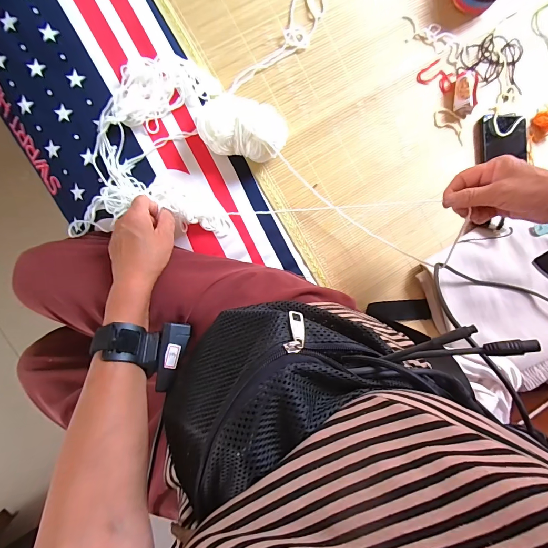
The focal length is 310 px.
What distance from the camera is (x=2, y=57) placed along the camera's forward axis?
0.40 meters

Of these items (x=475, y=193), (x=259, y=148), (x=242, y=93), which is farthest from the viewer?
(x=242, y=93)

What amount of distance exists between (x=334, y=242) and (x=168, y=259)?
24.8 cm

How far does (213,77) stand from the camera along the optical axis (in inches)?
17.28

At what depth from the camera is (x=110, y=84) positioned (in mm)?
411

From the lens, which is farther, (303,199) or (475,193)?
(303,199)

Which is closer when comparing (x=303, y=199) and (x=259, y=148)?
(x=259, y=148)

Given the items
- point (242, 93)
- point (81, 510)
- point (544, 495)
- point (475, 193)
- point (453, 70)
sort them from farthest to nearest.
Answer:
point (453, 70), point (242, 93), point (475, 193), point (81, 510), point (544, 495)

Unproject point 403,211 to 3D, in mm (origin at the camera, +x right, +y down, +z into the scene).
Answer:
(202, -97, 483)

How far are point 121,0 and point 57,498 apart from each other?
57.4 cm

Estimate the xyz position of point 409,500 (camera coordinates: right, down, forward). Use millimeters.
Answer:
(69, 115, 157)

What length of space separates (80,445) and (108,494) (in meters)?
0.04

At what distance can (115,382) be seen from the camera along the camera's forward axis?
273 millimetres

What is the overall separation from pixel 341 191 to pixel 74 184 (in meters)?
0.38

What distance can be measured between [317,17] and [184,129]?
10.26 inches

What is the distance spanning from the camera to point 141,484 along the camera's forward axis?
25.6cm

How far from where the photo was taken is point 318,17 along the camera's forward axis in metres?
0.46

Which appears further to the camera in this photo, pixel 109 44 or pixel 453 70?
pixel 453 70

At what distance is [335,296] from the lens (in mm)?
367

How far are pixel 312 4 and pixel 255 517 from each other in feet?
2.01

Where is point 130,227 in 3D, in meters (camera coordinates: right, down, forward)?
(-0.159, -0.051, 0.344)

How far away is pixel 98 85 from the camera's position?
1.349ft

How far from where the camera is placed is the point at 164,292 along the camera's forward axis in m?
0.36
